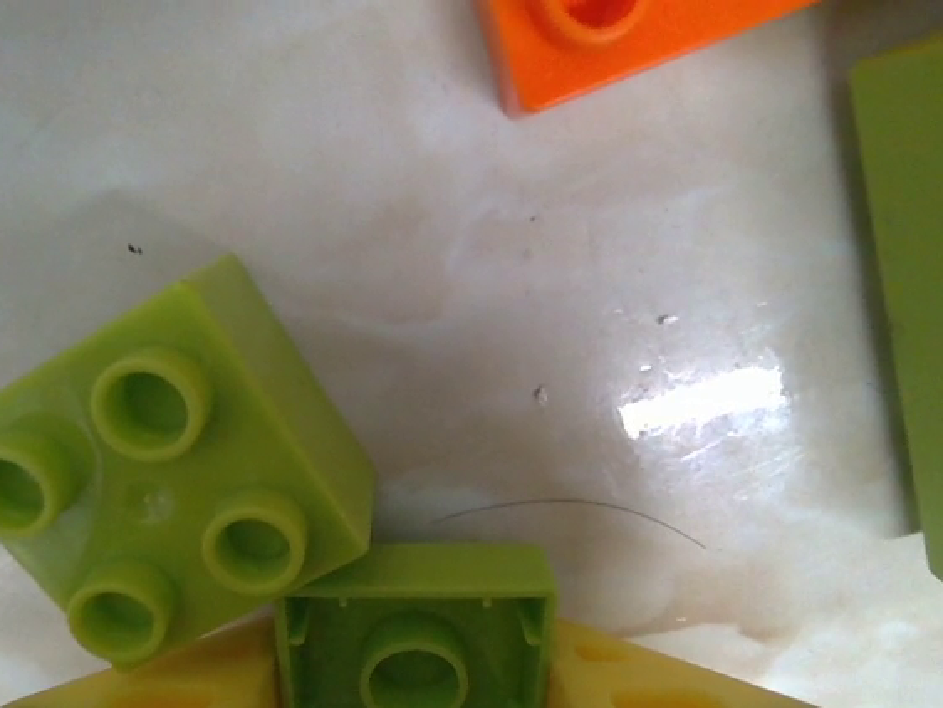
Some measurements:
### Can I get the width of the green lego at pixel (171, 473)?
1.4 inches

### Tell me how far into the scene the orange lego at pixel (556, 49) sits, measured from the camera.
2.3 inches

